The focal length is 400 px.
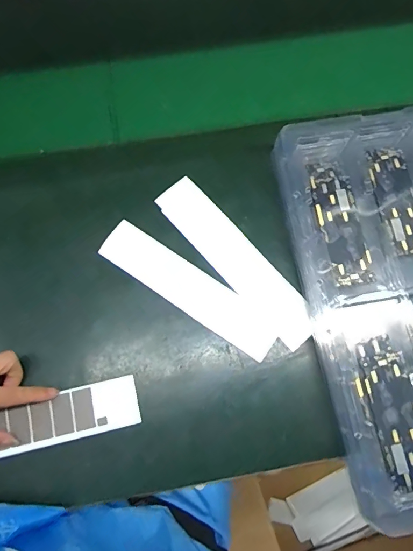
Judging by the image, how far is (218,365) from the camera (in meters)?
0.424

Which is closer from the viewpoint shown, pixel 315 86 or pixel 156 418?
pixel 156 418

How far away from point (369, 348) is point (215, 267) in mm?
181

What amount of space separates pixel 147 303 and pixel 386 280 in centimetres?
25.5

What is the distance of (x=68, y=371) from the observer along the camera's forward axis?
421 millimetres

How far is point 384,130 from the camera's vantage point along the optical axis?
0.464m

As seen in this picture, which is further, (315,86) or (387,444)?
(315,86)

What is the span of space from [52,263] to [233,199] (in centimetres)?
22.0

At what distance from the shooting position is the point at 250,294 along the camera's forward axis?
44.4cm

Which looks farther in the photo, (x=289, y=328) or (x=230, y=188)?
(x=230, y=188)

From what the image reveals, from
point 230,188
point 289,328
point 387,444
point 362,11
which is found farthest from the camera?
point 362,11

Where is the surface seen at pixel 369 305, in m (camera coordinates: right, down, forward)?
(0.167, 0.031, 0.412)

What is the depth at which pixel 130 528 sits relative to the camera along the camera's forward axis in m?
0.328

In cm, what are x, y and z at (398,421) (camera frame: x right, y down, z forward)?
(18.3, 13.9, 38.2)

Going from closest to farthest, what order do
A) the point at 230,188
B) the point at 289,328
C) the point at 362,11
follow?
the point at 289,328
the point at 230,188
the point at 362,11

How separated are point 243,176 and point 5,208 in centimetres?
28.2

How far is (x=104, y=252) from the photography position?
0.454m

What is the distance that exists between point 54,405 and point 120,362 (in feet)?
0.252

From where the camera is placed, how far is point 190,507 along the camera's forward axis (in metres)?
0.523

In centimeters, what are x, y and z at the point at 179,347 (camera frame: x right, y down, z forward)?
(-2.8, 7.7, 42.7)

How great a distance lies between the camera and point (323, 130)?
45.8cm

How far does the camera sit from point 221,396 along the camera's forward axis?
0.420 meters

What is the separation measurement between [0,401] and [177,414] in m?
0.169
